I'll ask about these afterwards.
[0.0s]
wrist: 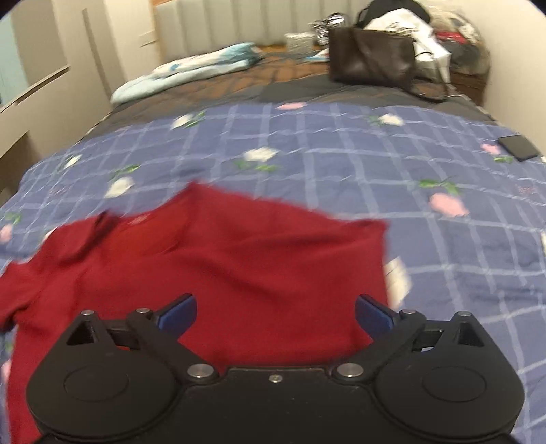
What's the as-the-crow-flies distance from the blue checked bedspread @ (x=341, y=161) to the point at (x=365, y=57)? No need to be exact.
54 cm.
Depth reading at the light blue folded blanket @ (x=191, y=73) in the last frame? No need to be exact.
86 cm.
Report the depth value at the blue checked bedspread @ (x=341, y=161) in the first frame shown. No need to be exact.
34 cm.
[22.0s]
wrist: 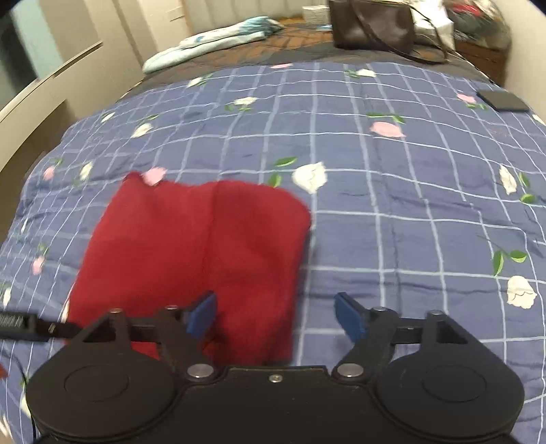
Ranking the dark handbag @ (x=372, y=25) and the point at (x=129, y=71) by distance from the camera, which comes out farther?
The point at (x=129, y=71).
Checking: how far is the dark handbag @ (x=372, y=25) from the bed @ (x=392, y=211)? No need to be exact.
76 cm.
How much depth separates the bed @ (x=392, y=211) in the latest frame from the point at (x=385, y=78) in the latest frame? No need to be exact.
17 cm.
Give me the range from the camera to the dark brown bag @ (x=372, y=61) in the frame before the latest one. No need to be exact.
61 cm.
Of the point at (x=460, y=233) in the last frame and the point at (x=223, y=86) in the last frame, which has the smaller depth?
The point at (x=460, y=233) in the last frame.
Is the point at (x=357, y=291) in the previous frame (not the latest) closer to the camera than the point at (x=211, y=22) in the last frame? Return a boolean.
True
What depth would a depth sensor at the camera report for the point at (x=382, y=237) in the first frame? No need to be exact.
23 cm.
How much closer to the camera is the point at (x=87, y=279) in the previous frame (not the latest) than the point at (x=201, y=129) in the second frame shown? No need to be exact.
18 cm.
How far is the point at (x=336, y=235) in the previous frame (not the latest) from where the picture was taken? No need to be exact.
24 cm.
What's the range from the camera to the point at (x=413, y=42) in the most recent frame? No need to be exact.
60 cm.
